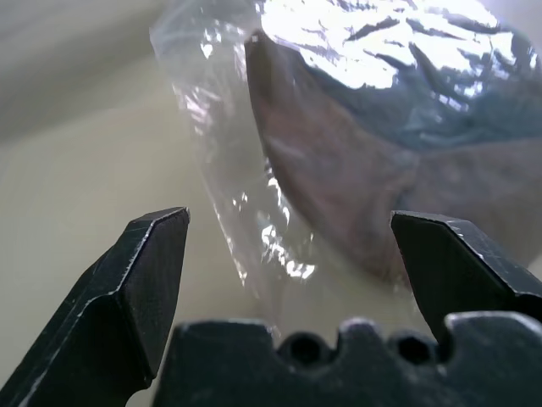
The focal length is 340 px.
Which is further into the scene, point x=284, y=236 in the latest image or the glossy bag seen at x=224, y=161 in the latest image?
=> glossy bag seen at x=224, y=161 in the latest image
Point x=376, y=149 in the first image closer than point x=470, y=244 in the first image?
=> nope
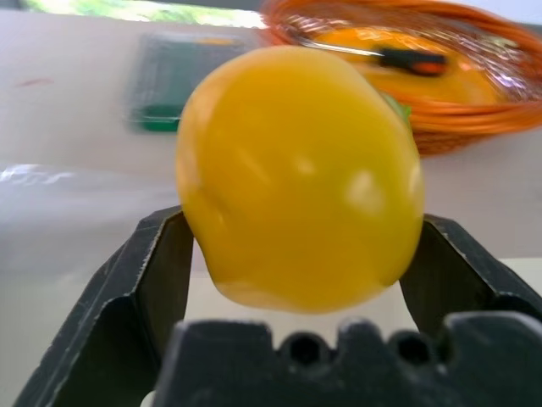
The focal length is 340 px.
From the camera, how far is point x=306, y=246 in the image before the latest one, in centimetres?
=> 17.1
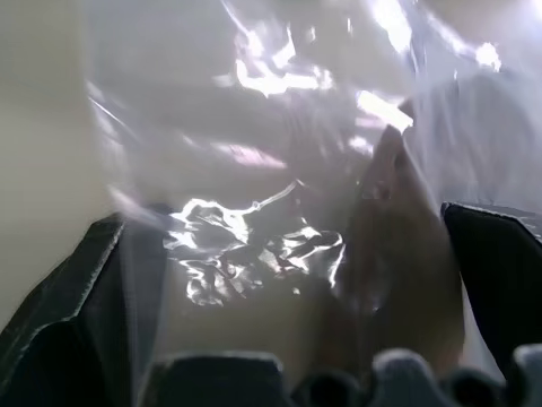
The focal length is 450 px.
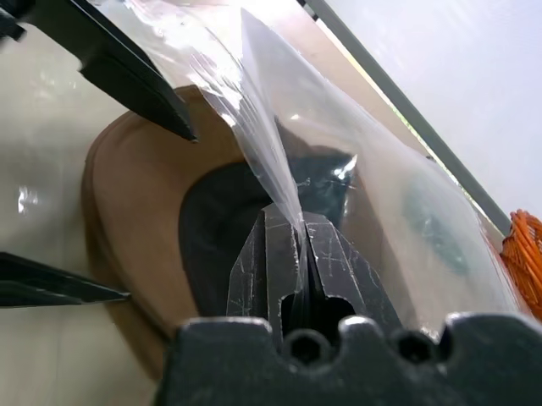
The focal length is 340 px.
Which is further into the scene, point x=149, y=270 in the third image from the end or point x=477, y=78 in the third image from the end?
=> point x=477, y=78 in the third image from the end
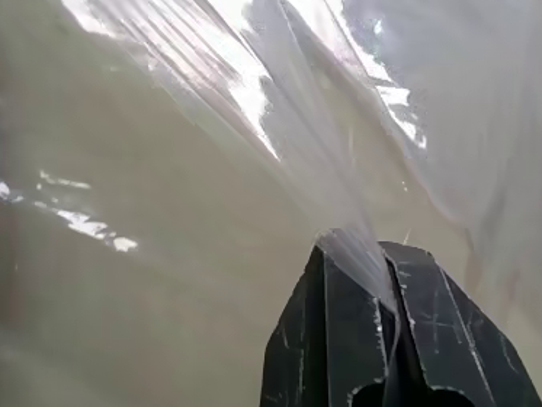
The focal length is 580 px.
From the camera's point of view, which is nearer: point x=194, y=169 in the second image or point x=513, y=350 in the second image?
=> point x=513, y=350 in the second image
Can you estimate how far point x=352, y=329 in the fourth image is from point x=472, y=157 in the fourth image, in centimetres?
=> 77.0
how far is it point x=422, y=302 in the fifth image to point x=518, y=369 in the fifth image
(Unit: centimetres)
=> 1.4
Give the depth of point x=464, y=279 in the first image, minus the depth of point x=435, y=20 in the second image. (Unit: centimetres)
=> -28.5
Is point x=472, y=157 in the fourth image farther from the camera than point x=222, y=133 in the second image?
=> yep
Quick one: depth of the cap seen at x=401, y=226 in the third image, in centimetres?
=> 9.5
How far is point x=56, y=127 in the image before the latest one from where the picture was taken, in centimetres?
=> 17.2
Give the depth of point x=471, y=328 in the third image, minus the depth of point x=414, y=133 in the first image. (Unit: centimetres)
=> -9.1
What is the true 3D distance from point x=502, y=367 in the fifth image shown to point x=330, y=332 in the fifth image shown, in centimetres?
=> 2.1
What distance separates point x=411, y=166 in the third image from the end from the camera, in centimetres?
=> 10.6
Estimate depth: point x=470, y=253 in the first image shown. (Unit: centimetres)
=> 6.6
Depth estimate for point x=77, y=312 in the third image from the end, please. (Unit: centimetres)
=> 6.1
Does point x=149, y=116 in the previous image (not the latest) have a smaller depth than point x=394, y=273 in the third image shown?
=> nope
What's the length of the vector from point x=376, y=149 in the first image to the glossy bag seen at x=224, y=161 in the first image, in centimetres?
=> 8.8
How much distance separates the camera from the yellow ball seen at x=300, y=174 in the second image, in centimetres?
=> 6.7
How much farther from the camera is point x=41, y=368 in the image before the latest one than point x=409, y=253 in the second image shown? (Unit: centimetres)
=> 4.4
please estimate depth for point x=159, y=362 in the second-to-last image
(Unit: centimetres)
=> 15.0
